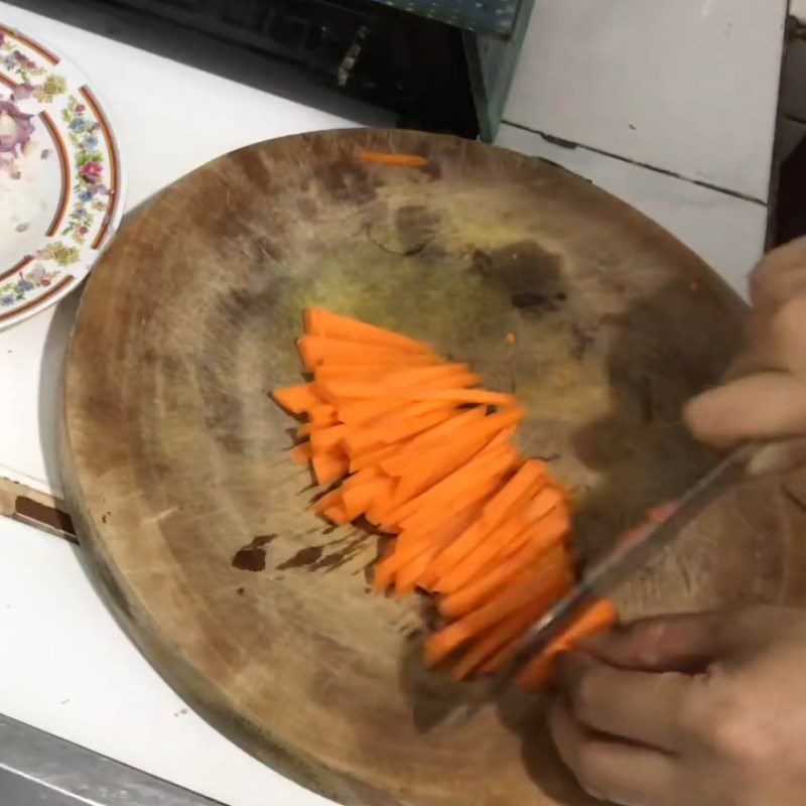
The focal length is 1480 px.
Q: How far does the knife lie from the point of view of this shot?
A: Roughly 564 mm.
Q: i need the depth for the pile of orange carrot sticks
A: Roughly 561 mm.
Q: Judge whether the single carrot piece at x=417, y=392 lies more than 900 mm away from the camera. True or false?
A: False.
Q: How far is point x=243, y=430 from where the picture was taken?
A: Roughly 566 mm.
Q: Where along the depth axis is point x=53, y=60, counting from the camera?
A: Roughly 623 mm.
